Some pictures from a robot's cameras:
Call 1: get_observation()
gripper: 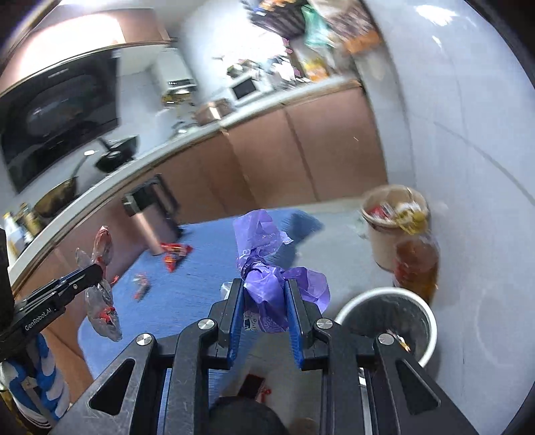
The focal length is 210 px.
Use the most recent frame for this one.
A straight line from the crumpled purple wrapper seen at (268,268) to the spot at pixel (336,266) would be 34.1 inches long.
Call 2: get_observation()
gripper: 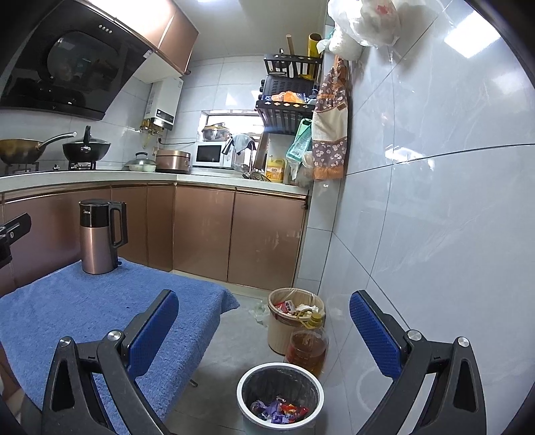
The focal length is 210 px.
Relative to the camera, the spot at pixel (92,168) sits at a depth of 32.3 inches.
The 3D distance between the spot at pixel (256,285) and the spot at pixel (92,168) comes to 51.1 inches.
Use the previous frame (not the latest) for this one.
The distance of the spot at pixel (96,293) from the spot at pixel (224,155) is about 47.8 inches.
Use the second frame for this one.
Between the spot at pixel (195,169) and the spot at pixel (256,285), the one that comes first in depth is the spot at pixel (256,285).
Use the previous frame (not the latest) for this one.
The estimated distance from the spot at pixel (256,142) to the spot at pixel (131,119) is 39.8 inches.
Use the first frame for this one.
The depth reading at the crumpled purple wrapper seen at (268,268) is 5.0 inches.
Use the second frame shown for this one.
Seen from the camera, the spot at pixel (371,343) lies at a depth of 3.2 inches.
